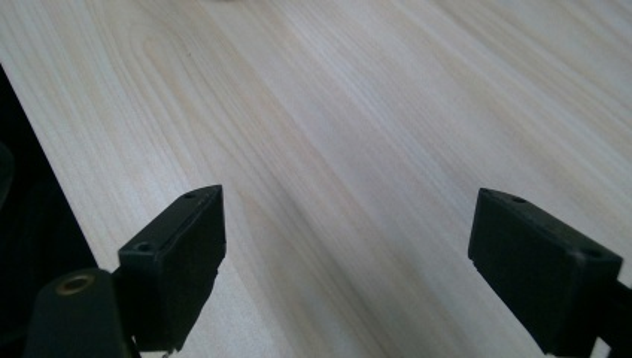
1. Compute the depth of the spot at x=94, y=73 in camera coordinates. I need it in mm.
170
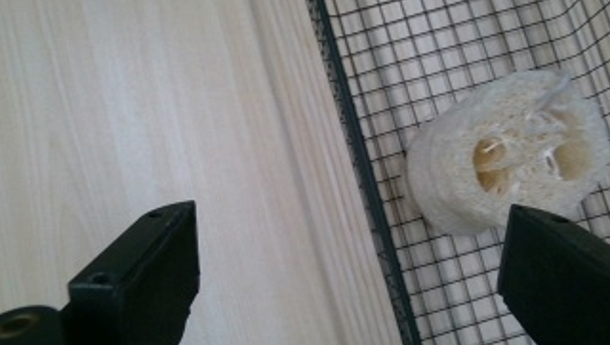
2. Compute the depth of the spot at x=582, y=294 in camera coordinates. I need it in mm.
70
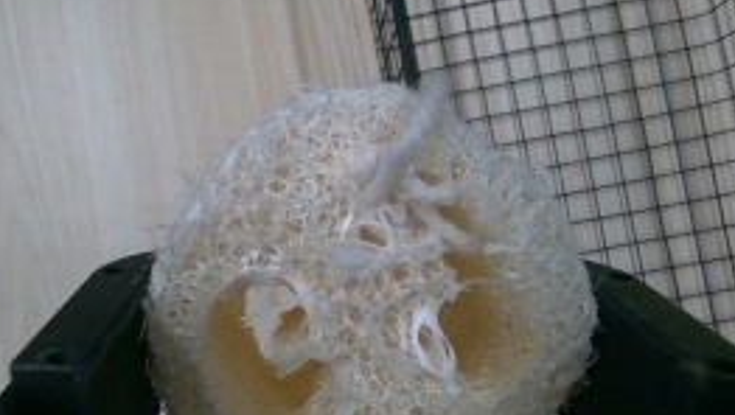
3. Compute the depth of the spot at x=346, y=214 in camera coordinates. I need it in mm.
73
